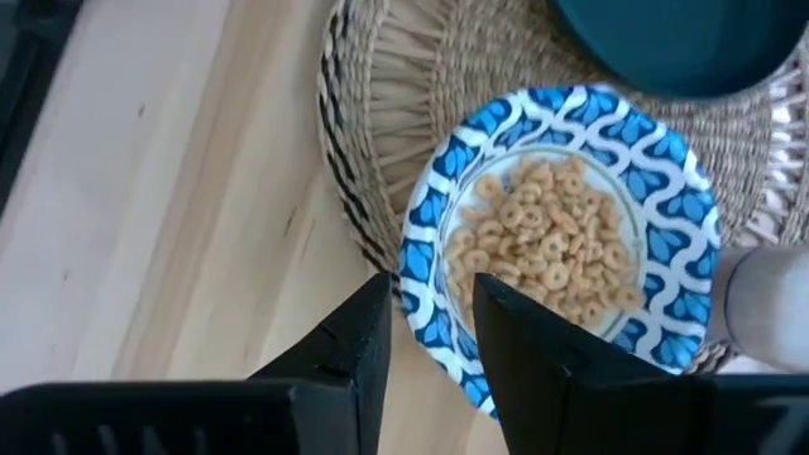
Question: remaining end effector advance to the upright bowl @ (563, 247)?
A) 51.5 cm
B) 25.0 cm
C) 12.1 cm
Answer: C

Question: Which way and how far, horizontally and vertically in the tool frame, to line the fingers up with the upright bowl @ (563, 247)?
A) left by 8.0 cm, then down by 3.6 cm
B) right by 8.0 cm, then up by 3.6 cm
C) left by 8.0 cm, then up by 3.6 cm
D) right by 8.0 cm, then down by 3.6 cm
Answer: D

